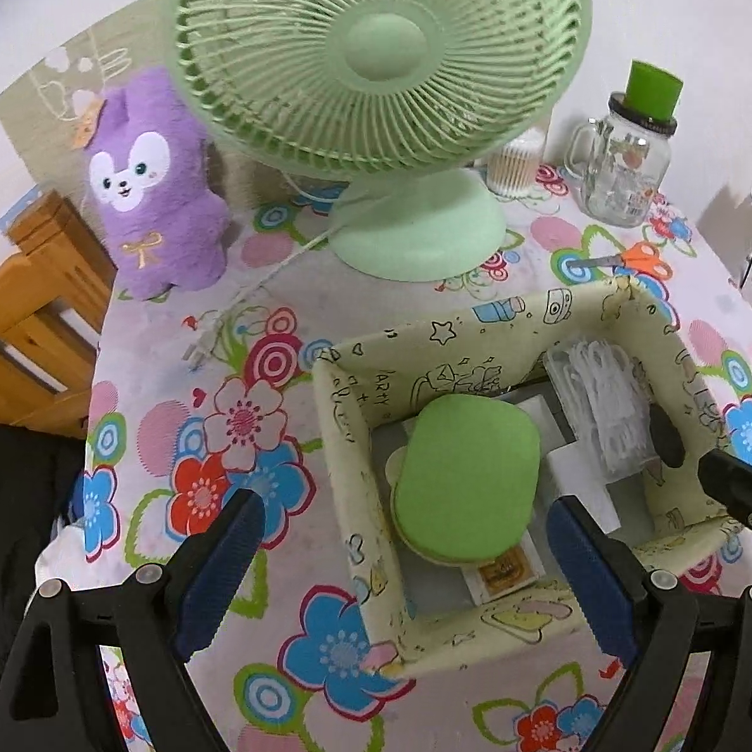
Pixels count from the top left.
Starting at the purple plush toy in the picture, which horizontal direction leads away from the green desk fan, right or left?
Left.

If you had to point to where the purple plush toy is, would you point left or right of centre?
Left.

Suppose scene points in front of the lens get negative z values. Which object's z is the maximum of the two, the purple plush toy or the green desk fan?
The green desk fan.

